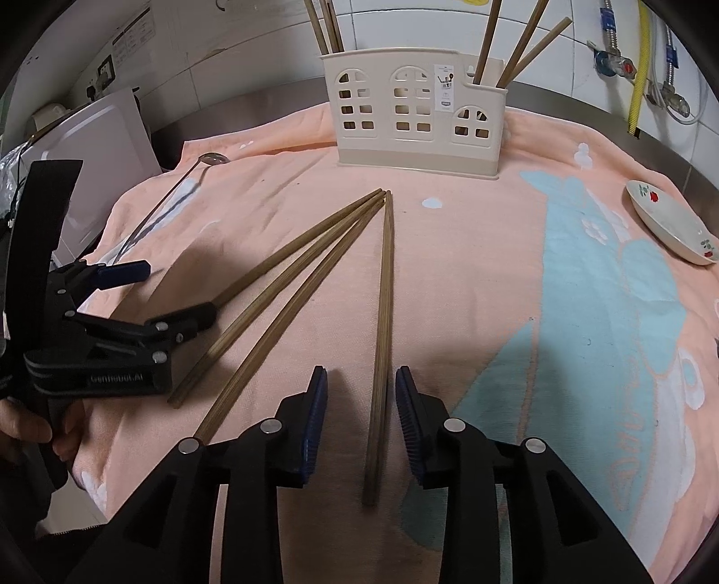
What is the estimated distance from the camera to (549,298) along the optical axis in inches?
5.75

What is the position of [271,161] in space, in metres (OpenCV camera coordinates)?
(-0.123, -0.204, 0.340)

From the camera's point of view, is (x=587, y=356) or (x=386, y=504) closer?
(x=386, y=504)

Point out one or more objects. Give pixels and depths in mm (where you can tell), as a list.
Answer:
- peach towel (472, 269): 169 mm
- small flowered dish (669, 224)
- cream utensil holder (417, 117): 230 mm
- white board (104, 157)

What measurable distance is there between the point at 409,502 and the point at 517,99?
0.45 m

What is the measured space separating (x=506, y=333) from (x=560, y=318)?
42mm

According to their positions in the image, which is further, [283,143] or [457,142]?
[283,143]

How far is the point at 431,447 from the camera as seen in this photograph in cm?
7.1

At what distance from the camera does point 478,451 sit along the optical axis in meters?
0.06

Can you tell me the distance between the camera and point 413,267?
175 mm

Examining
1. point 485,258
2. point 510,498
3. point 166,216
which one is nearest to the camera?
point 510,498

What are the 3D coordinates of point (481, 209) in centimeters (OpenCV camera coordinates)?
(10.9, -8.6, 21.8)

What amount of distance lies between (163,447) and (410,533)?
0.13 m

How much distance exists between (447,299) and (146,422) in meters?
0.20

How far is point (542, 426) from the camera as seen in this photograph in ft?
0.32

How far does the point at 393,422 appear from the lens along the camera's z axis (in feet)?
0.37

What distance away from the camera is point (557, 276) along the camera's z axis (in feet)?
0.52

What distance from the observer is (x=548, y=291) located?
0.492 ft
